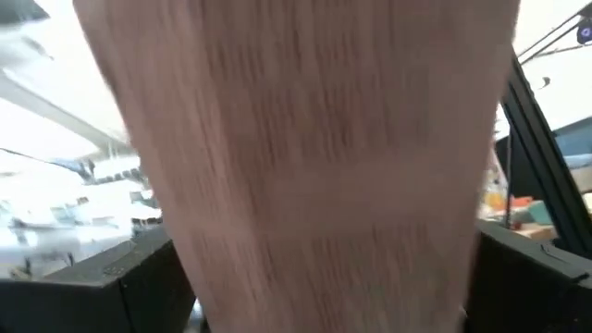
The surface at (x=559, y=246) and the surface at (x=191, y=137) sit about 56.4 cm from each other.
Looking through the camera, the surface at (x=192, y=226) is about 6.2 cm away.
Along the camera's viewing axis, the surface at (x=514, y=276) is 7.1 cm out.
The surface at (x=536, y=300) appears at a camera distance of 6.5 cm.
